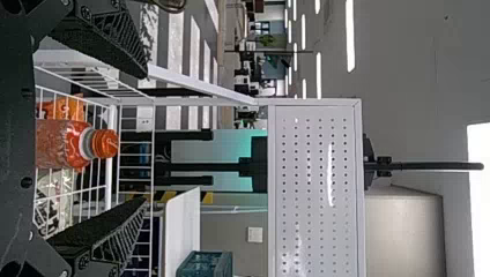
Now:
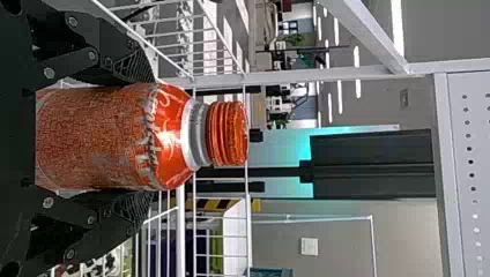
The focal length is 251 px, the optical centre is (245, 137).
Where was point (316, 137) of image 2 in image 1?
[255, 138]
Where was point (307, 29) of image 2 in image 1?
[279, 31]
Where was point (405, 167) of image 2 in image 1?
hidden
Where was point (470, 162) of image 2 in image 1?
[283, 160]
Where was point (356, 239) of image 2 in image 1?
hidden
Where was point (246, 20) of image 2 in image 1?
[216, 19]
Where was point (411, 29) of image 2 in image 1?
[362, 42]
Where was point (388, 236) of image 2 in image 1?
hidden
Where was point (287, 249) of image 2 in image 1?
[235, 237]
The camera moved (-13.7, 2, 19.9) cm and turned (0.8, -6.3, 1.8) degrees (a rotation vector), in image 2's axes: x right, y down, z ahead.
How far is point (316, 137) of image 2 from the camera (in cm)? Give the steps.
Match in image 1: (255, 138)
Lens distortion: small
Without the rotation = (255, 138) rotated by (-0.8, 6.3, -1.8) degrees = (283, 141)
Shift in x = 283 - 316 = -33 px
Pixels from centre = 283 - 245 = 38 px
Depth = (focal length * move right - pixels from centre * move ahead) / shift = (251 * (-13.7) - 38 * 19.9) / (-33) = (-3438.7 - 756.2) / (-33) = -4194.9 / (-33) = 127.1 cm
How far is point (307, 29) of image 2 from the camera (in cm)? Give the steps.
Match in image 1: (279, 31)
Lens distortion: small
Without the rotation = (279, 31) rotated by (-0.8, 6.3, -1.8) degrees = (304, 32)
Shift in x = 304 - 307 = -3 px, too small to triangulate
Depth by eye ≈ 899.6 cm
